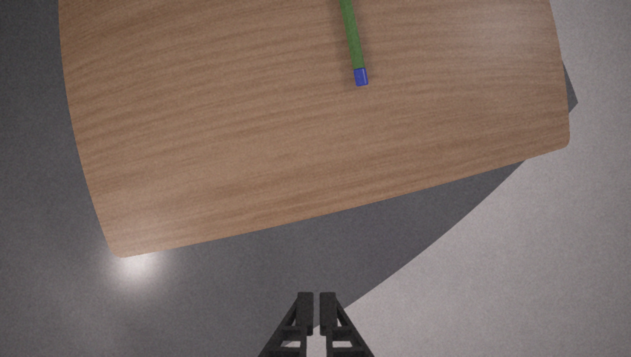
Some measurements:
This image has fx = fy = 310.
In this picture, how far from the camera is the pencil seen at [353, 43]?
Answer: Approximately 24.2cm
The point at [219, 59] — depth?
Answer: Approximately 24.1cm
Tell me how far into the scene the point at [316, 140] sits, measured from the camera.
Answer: Approximately 26.5cm
Range to the point at [396, 36]?
Answer: Approximately 25.5cm
Measure the pencil seen at [353, 43] to the point at [270, 209], straight line.
Answer: Approximately 16.0cm
Any idea how far the point at [316, 140] is from the point at [421, 97]?
Answer: Approximately 10.6cm
How far is the point at [477, 118] from me, looking through this camera?
Answer: Approximately 28.0cm
Can you tell if the point at [270, 209] is more than 20cm away from the camera? True or false?
Answer: True
